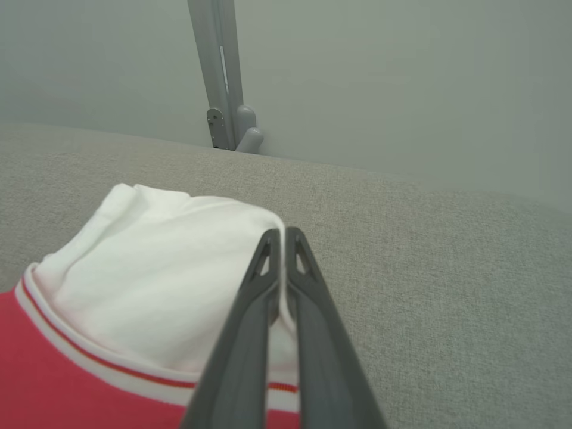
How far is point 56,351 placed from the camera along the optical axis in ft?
0.572

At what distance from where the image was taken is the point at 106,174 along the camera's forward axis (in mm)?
284

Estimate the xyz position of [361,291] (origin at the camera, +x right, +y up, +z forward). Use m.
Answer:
(0.054, -0.055, 0.214)

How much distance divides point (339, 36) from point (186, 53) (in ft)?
0.844

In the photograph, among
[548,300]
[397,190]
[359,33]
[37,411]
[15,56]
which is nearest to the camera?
[37,411]

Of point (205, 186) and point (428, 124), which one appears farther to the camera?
point (428, 124)

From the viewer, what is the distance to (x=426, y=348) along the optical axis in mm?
193

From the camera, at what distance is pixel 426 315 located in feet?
0.679

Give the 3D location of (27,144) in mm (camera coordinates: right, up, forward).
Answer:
(-306, 83, 323)

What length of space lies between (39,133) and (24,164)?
6.7 centimetres

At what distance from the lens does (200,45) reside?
477 mm

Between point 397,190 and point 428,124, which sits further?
point 428,124

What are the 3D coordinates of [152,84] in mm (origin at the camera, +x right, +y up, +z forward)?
(-259, 252, 548)

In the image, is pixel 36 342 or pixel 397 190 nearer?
pixel 36 342

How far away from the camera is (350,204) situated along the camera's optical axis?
267 millimetres

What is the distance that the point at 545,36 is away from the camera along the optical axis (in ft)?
1.232

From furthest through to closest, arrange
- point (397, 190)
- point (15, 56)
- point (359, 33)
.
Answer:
point (15, 56) > point (359, 33) > point (397, 190)

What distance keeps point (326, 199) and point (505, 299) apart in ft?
0.505

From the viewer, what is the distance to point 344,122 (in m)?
0.538

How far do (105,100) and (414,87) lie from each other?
0.596 metres

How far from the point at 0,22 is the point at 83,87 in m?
0.170

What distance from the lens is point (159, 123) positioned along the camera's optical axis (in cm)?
61.9
